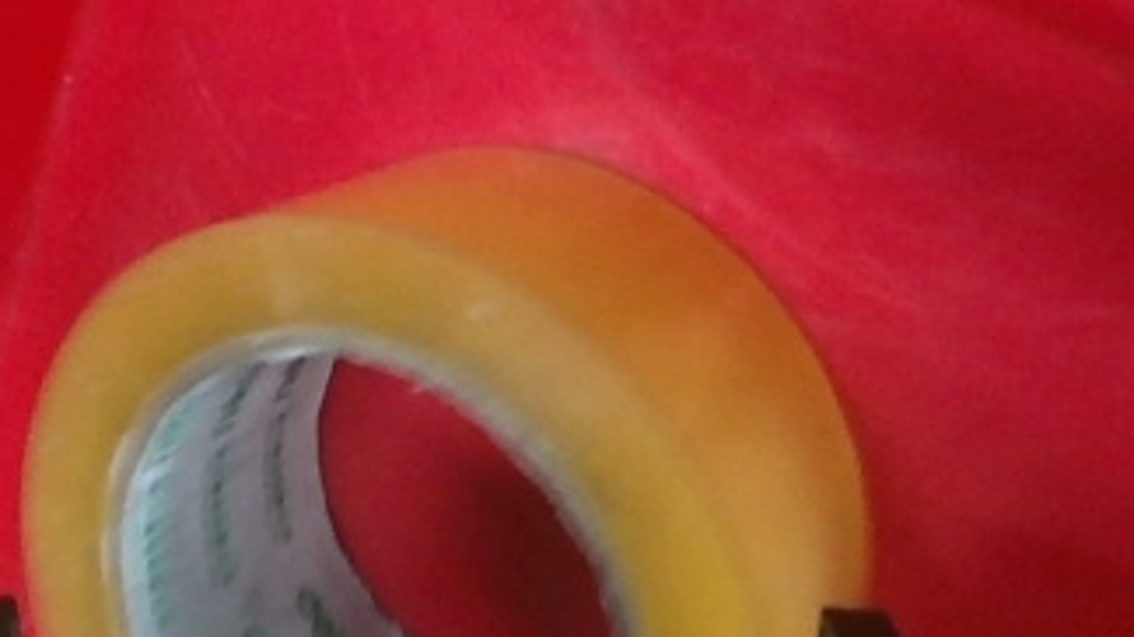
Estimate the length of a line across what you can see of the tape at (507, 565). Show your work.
Real size ≈ 12.3 cm
Edges: (29, 565), (866, 565)
Size in the image = 866 - 29 = 837 px
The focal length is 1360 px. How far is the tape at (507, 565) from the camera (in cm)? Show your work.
Distance = focal length * real size / size in the image = 1360 * 12.3 / 837 = 20.0 cm
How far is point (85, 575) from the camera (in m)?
0.200
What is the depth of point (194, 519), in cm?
21.1
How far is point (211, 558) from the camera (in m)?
0.215
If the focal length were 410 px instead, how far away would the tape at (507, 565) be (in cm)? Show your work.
Distance = focal length * real size / size in the image = 410 * 12.3 / 837 = 6.0 cm
